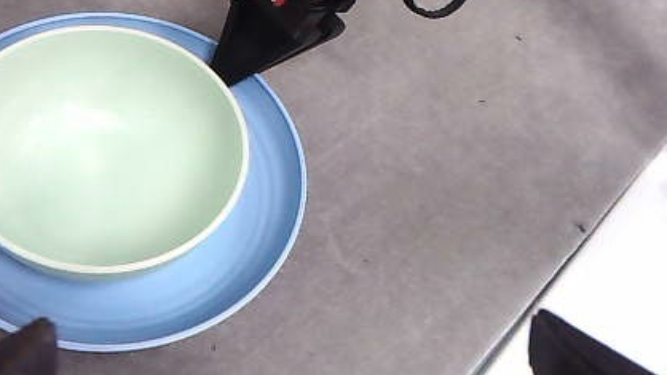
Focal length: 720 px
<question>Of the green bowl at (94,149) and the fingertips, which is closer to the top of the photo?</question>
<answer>the green bowl at (94,149)</answer>
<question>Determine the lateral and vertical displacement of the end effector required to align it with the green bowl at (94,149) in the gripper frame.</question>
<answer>0.112 m left, 0.063 m down</answer>
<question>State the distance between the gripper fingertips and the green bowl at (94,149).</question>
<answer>about 0.299 m</answer>
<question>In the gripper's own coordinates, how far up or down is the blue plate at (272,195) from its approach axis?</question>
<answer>0.089 m down</answer>
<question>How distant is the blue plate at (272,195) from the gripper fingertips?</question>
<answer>about 0.281 m</answer>
